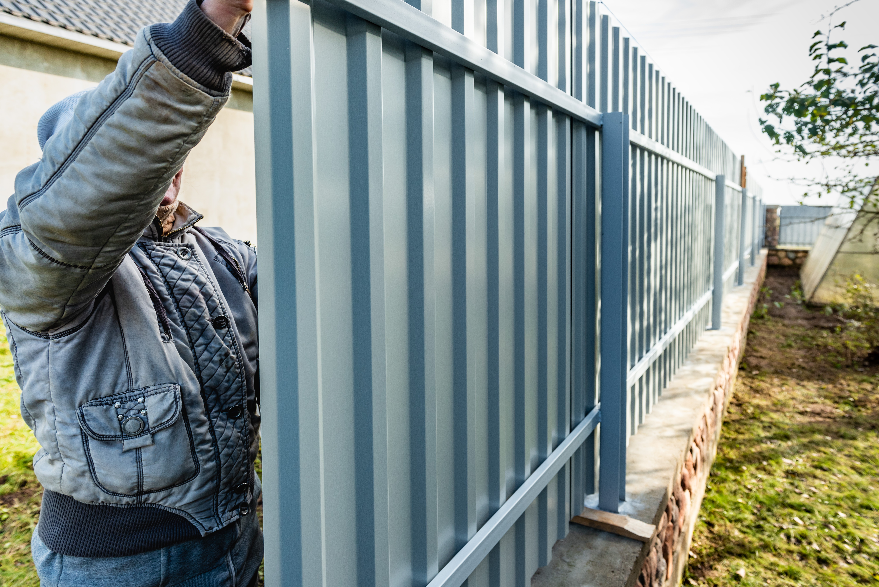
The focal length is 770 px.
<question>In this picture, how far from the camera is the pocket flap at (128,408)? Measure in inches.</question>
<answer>The camera is 43.7in from the pocket flap at (128,408).</answer>
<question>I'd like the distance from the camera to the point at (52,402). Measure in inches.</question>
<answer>I'd estimate 43.2in.</answer>
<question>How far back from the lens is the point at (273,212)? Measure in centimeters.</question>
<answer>About 94.3cm.</answer>
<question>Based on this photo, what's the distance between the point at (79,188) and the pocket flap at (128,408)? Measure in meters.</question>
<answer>Roughly 0.345m in a straight line.</answer>
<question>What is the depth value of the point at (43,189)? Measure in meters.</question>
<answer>It's roughly 0.942m from the lens.</answer>
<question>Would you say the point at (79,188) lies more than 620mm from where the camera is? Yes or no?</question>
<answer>Yes</answer>
